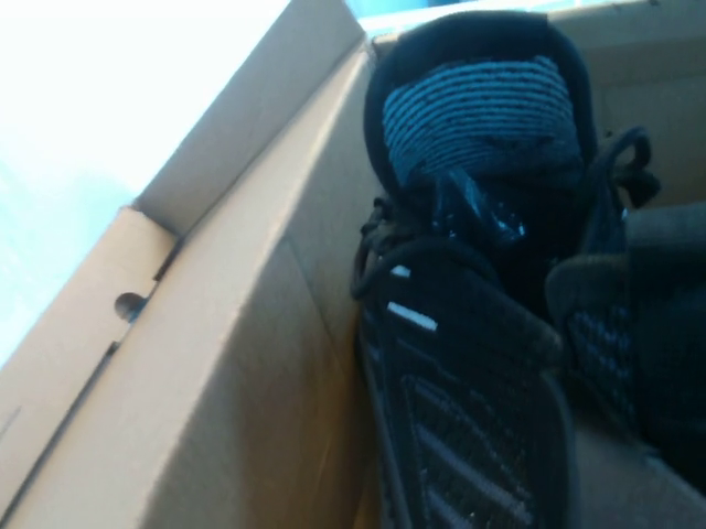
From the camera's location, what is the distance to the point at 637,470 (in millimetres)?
75

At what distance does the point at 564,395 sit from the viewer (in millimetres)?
100

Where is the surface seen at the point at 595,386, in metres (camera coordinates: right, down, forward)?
(0.037, 0.017, 0.100)

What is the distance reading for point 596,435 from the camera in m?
0.084

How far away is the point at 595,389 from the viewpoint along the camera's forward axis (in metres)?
0.099

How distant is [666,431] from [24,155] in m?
0.331

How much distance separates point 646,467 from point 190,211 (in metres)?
0.320

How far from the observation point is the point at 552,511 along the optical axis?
0.106 m

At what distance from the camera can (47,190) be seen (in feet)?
1.152

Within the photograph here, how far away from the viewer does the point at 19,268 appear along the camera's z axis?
0.336 m

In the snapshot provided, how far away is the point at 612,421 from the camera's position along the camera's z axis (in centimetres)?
8.8

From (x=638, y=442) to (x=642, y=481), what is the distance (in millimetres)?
11

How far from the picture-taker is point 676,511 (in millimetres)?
65

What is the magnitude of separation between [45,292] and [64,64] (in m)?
0.124

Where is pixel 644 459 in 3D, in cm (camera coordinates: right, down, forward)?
(3.4, 2.2, 7.8)

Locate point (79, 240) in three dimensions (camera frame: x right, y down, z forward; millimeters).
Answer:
(-146, -18, 365)
